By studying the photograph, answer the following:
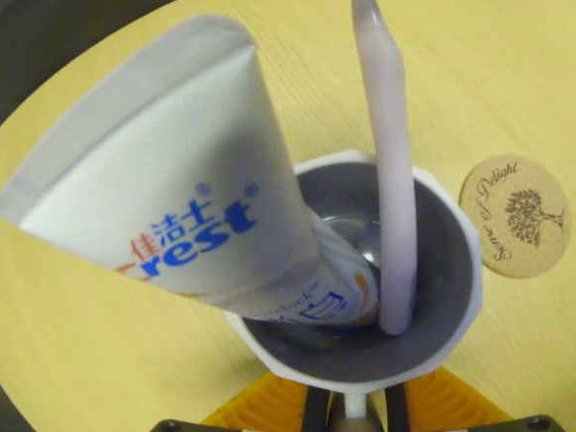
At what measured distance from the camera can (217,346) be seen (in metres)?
0.211

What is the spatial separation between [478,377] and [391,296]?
0.508 ft

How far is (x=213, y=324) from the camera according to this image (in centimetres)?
21.5

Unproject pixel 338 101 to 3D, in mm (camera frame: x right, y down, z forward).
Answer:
(37, -105, 236)

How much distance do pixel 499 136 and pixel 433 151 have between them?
0.065 m

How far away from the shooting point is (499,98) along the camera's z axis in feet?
0.706

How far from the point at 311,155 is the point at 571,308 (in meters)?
0.252

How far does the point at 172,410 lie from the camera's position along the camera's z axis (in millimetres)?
203

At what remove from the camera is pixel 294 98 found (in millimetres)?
244

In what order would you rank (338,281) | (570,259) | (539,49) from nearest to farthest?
(338,281)
(570,259)
(539,49)

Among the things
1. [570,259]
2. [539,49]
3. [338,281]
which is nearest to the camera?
[338,281]

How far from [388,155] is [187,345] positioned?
215 mm

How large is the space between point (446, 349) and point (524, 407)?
19.2cm

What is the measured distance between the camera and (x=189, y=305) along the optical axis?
222 mm

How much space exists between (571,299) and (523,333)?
5.6 centimetres

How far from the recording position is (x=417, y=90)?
23.1 centimetres

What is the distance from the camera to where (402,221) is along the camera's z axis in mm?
86

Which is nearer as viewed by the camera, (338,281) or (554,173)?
(338,281)

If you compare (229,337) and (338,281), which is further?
(229,337)

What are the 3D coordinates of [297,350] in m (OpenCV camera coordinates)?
(0.002, 0.055, 0.104)

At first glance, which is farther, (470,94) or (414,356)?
(470,94)

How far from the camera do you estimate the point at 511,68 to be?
0.721 ft

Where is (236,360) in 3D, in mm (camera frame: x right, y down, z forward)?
(-42, 118, 206)
